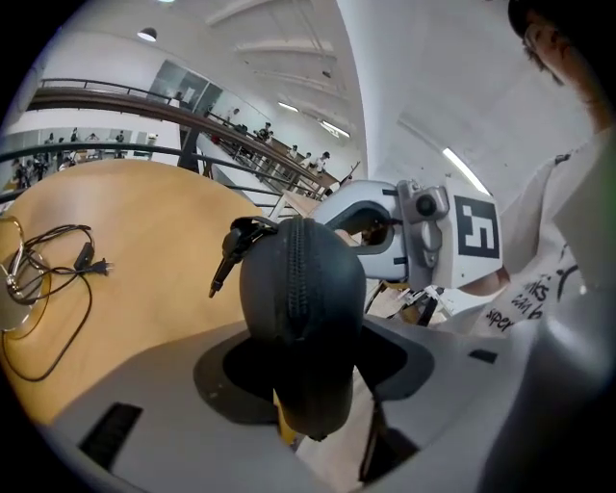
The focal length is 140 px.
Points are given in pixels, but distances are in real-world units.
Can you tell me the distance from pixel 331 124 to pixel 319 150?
1.039 meters

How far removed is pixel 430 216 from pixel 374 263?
63 millimetres

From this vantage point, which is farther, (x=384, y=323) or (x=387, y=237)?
(x=387, y=237)

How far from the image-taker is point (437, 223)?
0.104 m

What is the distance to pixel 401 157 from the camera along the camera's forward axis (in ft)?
12.619

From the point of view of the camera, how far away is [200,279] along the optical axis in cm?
27.0

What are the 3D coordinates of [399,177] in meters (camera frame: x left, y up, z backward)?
(-3.417, 2.670, -4.746)

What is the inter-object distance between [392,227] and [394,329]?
85mm

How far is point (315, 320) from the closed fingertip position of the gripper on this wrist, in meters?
0.044

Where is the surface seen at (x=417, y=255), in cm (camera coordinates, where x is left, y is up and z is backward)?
(-9.5, -0.7, -11.2)

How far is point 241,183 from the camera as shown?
3.370 m

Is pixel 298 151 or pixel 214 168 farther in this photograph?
pixel 298 151

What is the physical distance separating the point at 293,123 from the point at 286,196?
5.084 m

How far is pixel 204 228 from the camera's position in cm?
37.8

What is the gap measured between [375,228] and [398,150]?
17.465ft

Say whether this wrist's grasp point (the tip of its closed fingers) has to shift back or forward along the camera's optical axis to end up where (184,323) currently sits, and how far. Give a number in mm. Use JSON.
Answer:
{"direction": "forward", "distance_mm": 79}

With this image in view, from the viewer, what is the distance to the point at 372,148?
277.5 cm

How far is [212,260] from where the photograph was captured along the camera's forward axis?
1.070 ft

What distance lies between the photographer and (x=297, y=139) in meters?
4.608

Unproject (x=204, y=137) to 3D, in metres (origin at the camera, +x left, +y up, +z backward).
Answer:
(3.554, 3.714, -3.553)

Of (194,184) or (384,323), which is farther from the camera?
(194,184)

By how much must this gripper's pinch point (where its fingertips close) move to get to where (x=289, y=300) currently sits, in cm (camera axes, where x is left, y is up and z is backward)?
(1.8, 2.7, 4.0)

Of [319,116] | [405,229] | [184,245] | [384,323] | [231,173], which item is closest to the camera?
[384,323]

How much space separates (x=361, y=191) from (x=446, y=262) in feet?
0.318

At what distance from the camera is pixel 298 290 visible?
7.0cm

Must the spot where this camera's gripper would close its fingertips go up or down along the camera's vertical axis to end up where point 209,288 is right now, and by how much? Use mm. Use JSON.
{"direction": "down", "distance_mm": 35}

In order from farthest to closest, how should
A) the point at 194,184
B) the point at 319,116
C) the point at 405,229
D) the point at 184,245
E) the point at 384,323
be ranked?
1. the point at 319,116
2. the point at 194,184
3. the point at 184,245
4. the point at 405,229
5. the point at 384,323
